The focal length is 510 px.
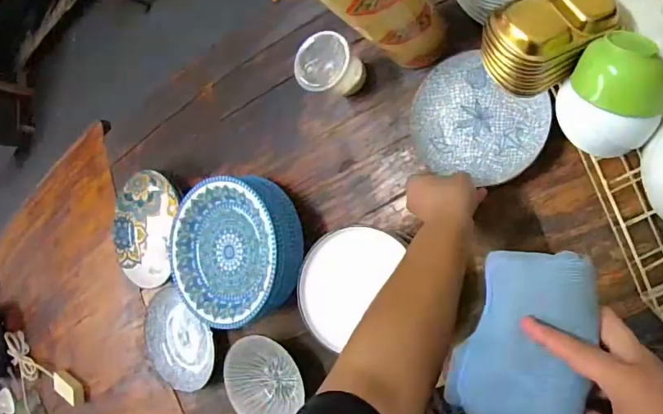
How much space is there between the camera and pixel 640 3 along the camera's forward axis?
45.0 cm

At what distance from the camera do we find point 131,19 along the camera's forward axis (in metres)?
2.312

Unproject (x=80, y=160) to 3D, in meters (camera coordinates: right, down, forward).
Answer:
(-0.634, -0.123, 1.142)

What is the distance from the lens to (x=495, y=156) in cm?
67.8

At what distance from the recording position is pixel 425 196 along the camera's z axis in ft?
1.911

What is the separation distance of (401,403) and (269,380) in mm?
520

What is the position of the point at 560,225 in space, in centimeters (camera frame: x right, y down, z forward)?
(31.4, 2.4, 64.6)

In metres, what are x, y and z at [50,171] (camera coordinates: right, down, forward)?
(-0.775, -0.109, 1.213)

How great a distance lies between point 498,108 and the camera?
0.681 meters

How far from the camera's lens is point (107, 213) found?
1.111 meters

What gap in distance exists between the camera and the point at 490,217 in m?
0.703

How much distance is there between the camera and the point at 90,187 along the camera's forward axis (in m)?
1.130

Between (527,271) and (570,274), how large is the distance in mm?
34

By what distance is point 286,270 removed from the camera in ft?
2.541
